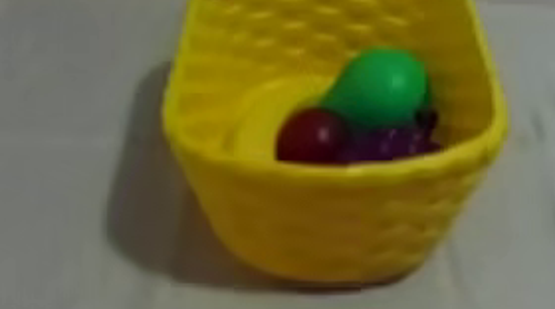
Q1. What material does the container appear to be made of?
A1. It appears to be made of plastic moulded with a woven texture.

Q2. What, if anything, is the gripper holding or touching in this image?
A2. Nothing; no gripper is visible.

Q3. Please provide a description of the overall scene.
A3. A yellow basket with a woven texture stands on a pale grey surface and casts a shadow to its left. Inside it are several items resembling toy fruit, including a green one, a dark red one, a purple one and a yellow one. The image is somewhat blurred.

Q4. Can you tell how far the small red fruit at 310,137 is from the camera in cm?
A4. 48.5 cm

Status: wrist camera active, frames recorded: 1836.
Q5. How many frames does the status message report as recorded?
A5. 1836 frames

